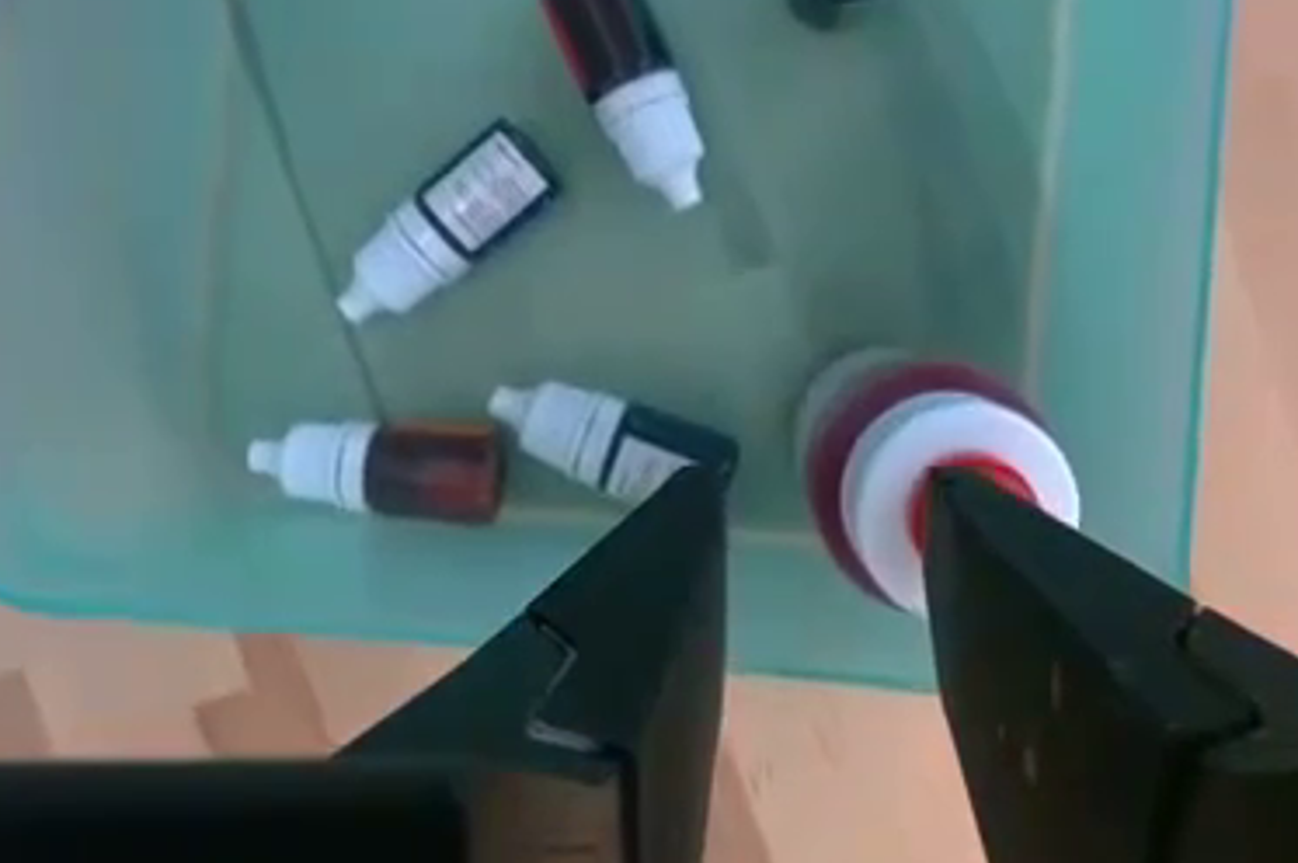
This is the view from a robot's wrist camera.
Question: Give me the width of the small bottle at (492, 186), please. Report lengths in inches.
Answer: It's about 0.7 inches across.

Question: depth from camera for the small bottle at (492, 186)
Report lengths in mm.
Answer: Roughly 212 millimetres.

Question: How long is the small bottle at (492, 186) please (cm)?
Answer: Around 5.0 centimetres, longest side.

